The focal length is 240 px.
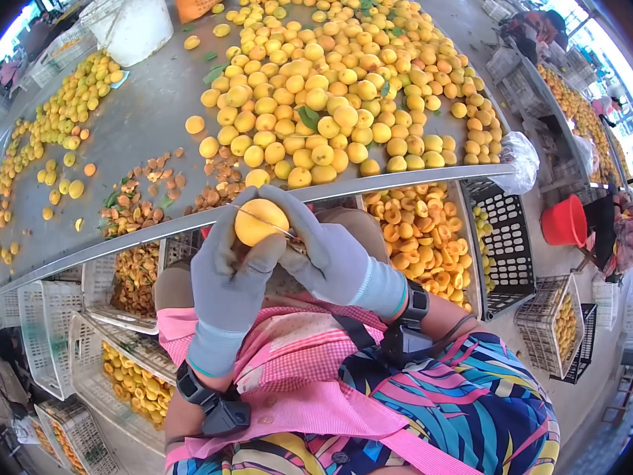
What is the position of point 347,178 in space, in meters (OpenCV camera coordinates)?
(0.067, -0.127, 0.509)

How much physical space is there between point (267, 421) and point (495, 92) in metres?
2.334

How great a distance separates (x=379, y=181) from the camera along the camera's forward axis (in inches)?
19.39

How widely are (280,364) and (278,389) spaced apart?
68 millimetres

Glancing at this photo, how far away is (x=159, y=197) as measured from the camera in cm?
44.0

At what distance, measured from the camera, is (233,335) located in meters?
0.195

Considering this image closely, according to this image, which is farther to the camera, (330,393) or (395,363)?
(395,363)

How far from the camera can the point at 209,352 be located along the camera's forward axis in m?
0.190

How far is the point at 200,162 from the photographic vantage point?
1.496 feet

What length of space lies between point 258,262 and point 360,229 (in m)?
0.249

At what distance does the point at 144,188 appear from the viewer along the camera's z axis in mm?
435

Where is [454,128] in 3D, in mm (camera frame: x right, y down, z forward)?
(381, -304, 548)

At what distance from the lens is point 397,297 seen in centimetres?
24.9

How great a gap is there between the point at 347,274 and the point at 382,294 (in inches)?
2.08

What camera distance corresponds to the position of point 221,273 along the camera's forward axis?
190 mm

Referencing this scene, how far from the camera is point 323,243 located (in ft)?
0.689

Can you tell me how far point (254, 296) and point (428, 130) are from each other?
1.827ft

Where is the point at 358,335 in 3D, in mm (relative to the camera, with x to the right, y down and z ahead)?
(62, 145, 338)

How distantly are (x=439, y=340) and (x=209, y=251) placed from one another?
0.947 feet
